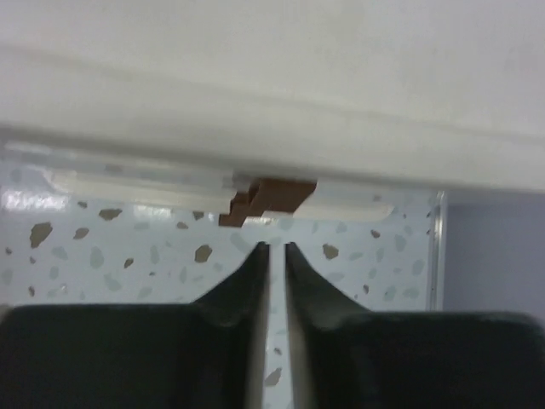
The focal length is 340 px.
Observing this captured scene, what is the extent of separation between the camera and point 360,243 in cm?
36.4

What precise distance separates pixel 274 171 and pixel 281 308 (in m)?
0.27

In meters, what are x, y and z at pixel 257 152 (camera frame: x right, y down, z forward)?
(-0.005, -0.015, 0.085)

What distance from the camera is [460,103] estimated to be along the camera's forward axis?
109 mm

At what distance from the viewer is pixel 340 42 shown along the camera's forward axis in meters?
0.10

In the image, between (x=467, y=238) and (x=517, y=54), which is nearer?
(x=517, y=54)

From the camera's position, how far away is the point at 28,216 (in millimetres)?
285

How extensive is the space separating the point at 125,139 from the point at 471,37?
0.374 ft

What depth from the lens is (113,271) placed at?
11.88 inches

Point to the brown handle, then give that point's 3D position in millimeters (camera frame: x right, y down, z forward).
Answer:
(271,198), at (-3, -5, 131)

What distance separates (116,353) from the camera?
0.101 ft

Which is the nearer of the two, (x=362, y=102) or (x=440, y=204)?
(x=362, y=102)

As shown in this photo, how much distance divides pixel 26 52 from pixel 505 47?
5.63 inches

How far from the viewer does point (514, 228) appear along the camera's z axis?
34.6 cm

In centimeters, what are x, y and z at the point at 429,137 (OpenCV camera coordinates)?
(4.3, -2.1, 9.5)

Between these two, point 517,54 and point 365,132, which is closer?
point 365,132

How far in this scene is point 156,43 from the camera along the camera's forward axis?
8.5 cm

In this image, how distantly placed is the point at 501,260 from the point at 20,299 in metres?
0.47
